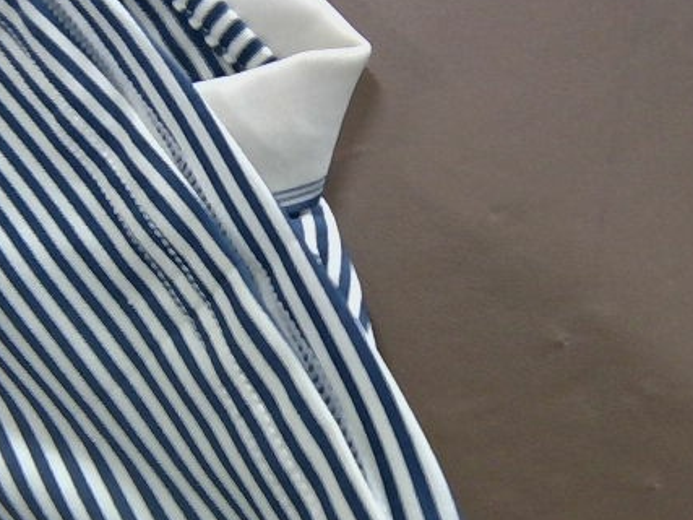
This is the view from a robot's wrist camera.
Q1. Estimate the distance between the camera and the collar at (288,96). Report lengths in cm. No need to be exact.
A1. 19 centimetres

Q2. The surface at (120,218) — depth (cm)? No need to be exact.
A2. 18 centimetres

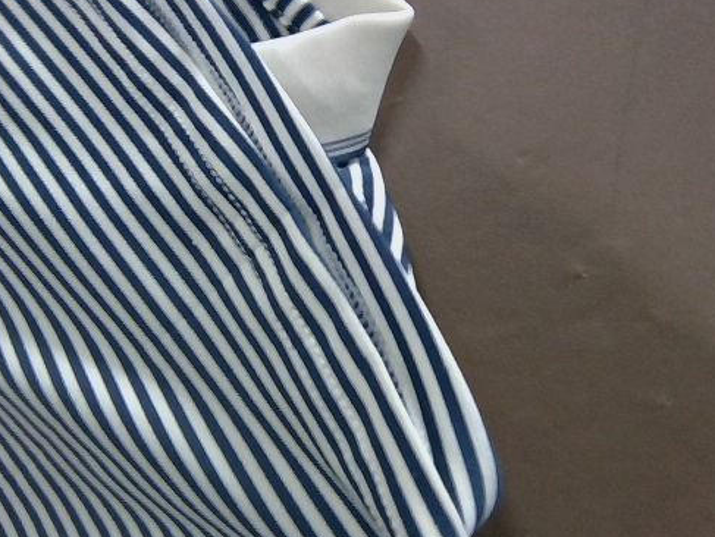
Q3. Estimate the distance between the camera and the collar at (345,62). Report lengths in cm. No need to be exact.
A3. 19 centimetres

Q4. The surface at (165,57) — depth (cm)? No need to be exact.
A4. 19 centimetres

